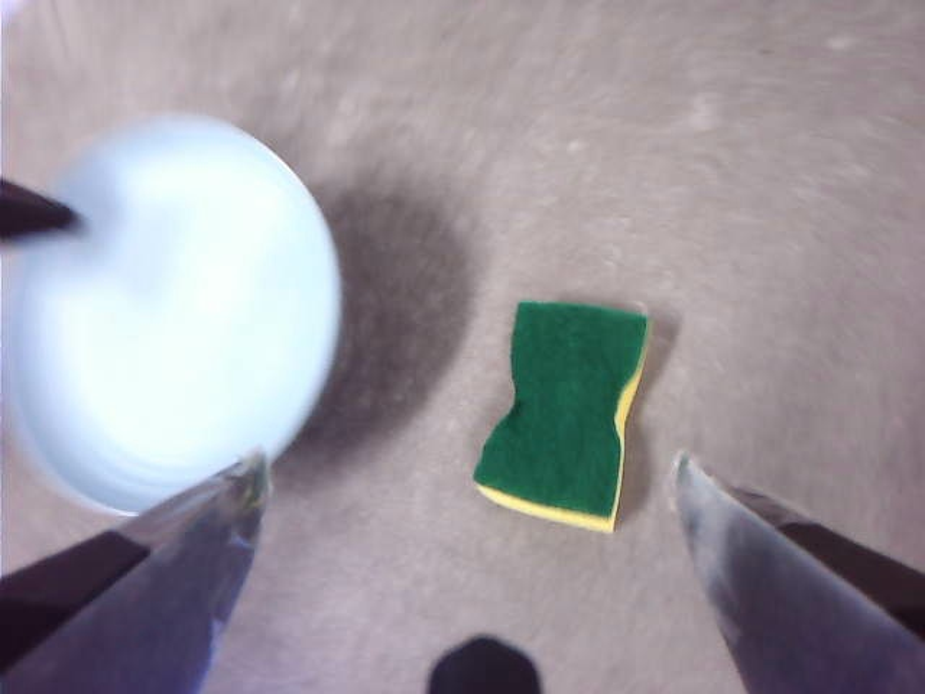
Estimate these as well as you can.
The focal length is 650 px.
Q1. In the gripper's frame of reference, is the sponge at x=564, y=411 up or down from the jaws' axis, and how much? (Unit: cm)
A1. Shift 6.7cm down.

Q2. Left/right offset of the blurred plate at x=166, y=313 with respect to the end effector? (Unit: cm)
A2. Probably 17.0cm left.

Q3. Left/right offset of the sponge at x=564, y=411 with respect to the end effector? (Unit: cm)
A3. Probably 4.3cm right.

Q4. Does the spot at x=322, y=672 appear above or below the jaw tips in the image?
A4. In the image, the spot at x=322, y=672 is below the jaw tips.

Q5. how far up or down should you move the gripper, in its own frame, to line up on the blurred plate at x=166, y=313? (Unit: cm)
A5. The gripper should go 4.3cm down.

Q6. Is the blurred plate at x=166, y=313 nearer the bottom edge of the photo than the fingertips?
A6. No.

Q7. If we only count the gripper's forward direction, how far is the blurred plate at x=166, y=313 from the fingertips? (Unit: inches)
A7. Around 9.1in forward.

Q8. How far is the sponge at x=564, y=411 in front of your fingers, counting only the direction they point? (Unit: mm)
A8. 158mm more.

